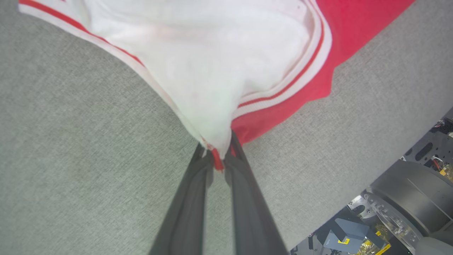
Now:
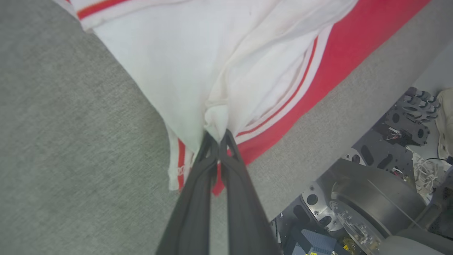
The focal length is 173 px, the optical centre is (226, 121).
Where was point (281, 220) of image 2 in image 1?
hidden
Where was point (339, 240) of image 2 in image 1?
[371, 226]
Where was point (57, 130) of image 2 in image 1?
[149, 185]
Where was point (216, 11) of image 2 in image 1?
[277, 77]
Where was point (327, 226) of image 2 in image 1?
[360, 214]
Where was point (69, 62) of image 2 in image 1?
[151, 132]
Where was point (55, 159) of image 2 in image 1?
[149, 207]
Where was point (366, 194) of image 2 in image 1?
[403, 191]
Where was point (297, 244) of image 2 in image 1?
[331, 231]
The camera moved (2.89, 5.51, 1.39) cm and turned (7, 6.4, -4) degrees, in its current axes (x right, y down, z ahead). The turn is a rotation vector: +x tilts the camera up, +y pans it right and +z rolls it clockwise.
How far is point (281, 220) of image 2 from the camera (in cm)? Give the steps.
Same point in image 1: hidden, so can't triangulate
Depth ≈ 41.4 cm
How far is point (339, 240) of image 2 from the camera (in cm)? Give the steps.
Same point in image 1: (371, 226)
Lens distortion: too large to triangulate
Depth ≈ 41.9 cm
